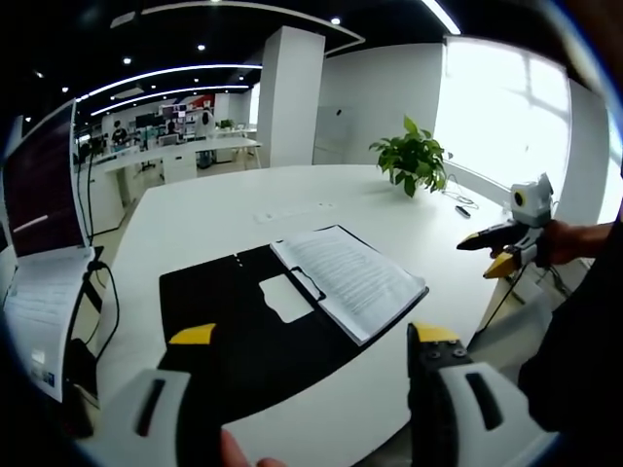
Give the range difference of pixel (277,149) relative to pixel (401,106).
A: 0.56 m B: 2.04 m C: 1.07 m
Answer: A
pixel (410,256) or the white square column @ (289,97) nearer to camera
A: pixel (410,256) B: the white square column @ (289,97)
Answer: A
I want the depth gap: how far behind pixel (419,311) is pixel (442,186)?
A: 0.24 m B: 0.11 m C: 0.05 m D: 0.51 m
Answer: D
Taking depth into account, what's the distance between pixel (277,149) and pixel (442,186)?
A: 2.46 m B: 3.47 m
Answer: A
checking depth order, pixel (155,145) or pixel (261,102) nearer the camera?
A: pixel (261,102) B: pixel (155,145)
Answer: A
